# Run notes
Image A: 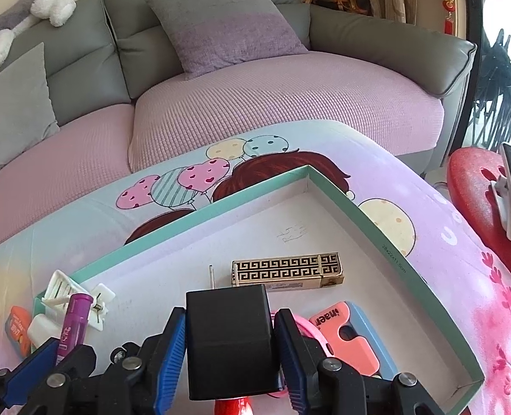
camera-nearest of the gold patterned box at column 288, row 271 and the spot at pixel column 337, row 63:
the gold patterned box at column 288, row 271
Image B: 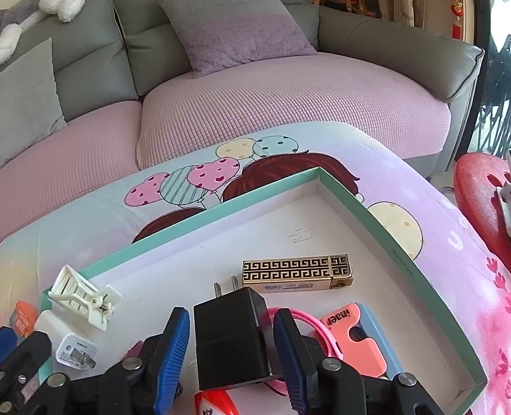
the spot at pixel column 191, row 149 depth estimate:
42.3 cm
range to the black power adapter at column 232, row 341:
11.5 cm
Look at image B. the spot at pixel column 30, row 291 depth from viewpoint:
20.9 cm
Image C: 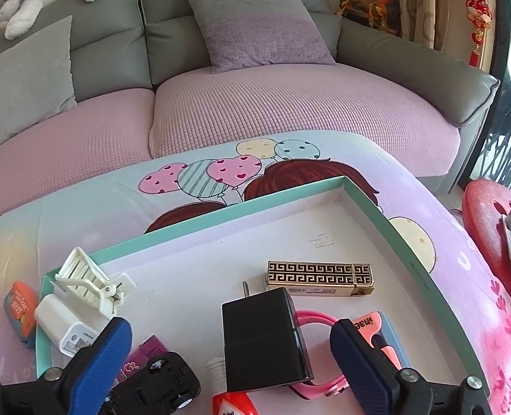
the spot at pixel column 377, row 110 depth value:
50.1 cm
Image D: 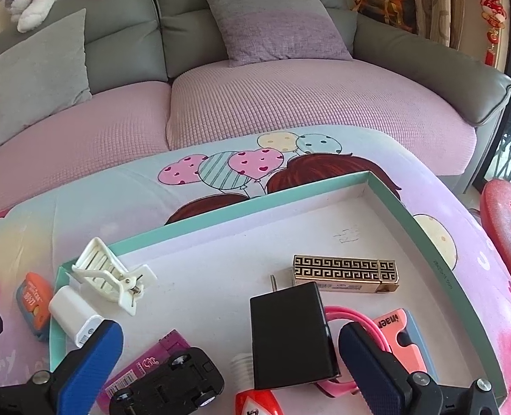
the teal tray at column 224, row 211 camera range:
20.4 cm
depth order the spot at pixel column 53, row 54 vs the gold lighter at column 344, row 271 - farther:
the spot at pixel column 53, row 54
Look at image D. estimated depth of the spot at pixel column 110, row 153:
38.6 cm
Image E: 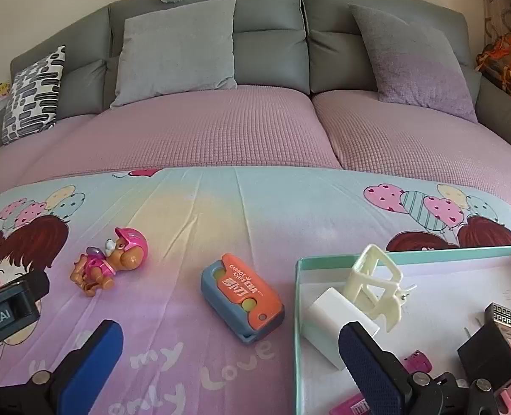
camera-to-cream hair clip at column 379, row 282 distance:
14.4 cm
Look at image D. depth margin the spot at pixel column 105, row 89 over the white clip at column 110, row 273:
55.0 cm
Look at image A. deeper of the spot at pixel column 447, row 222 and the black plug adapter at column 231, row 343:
the spot at pixel column 447, row 222
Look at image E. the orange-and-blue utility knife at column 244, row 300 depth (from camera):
17.8 cm
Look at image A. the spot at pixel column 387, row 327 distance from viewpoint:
15.5 cm
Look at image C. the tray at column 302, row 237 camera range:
22.4 cm
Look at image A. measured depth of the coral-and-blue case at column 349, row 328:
14.1 cm
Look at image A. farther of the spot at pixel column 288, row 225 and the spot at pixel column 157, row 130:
the spot at pixel column 157, row 130
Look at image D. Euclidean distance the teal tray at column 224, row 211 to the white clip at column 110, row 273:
9.8 cm
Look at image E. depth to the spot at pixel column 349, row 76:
75.9 cm
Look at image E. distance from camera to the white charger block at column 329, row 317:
13.8 cm
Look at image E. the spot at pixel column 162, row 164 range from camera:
41.2 cm
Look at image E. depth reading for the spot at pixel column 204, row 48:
68.3 cm
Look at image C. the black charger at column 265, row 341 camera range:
11.6 cm
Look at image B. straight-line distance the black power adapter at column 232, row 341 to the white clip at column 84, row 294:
12.5 cm
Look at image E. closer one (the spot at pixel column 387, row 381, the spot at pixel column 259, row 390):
the spot at pixel column 387, row 381
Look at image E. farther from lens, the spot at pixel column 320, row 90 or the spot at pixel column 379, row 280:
the spot at pixel column 320, row 90
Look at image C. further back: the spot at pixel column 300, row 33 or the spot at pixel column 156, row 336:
the spot at pixel column 300, row 33
